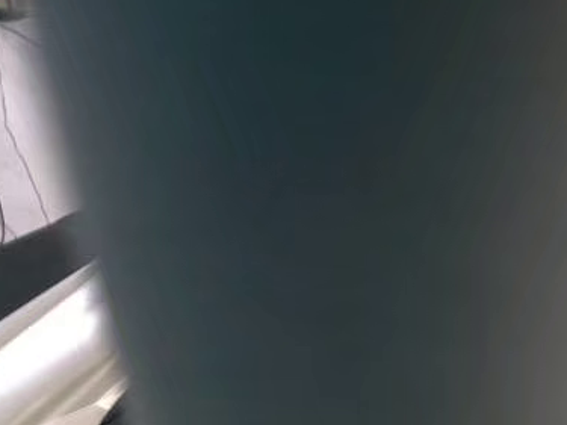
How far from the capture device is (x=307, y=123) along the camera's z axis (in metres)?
0.047

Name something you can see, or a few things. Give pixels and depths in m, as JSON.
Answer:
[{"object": "leg", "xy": [387, 214], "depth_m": 0.048}]

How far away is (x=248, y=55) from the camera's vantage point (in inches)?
1.82

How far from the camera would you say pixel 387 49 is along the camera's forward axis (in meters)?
0.045

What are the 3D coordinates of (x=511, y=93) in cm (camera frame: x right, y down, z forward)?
(1.7, -0.9, 4.5)

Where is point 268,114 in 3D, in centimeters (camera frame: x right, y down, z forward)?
(-0.1, -0.8, 4.8)

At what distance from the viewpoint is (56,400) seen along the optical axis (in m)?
0.399

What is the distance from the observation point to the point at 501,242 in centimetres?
4.9

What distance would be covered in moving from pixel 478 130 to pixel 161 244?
0.092 ft

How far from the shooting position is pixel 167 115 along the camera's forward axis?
49mm

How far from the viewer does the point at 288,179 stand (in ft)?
0.161

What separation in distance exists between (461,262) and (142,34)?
0.031 m

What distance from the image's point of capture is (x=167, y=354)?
59mm
